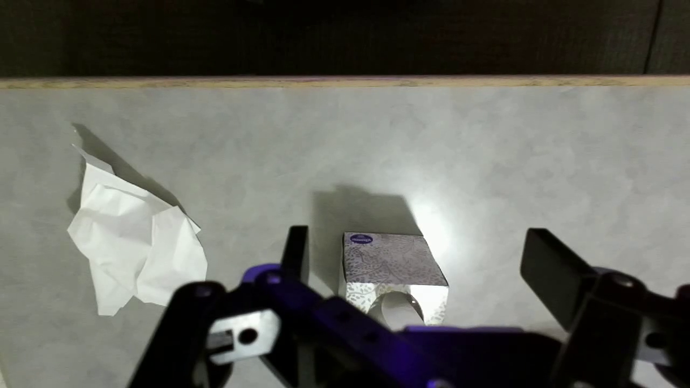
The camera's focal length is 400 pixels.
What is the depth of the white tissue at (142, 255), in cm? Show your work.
Actual size ≈ 19.9 cm
Edge pixels: (109, 165), (161, 304)
Size in the image = sqrt((161 - 109)^2 + (304 - 165)^2) = 148 px
Distance from the camera = focal length * actual size / size in the image = 400 * 19.9 / 148 = 53.8 cm
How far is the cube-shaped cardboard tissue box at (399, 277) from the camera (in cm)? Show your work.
Actual size ≈ 11.9 cm
Edge pixels: (341, 273), (447, 282)
Size in the image = sqrt((447 - 341)^2 + (282 - 273)^2) = 106 px
Distance from the camera = focal length * actual size / size in the image = 400 * 11.9 / 106 = 44.9 cm
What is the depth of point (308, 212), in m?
0.55
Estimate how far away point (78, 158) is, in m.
0.52
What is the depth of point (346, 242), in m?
0.52
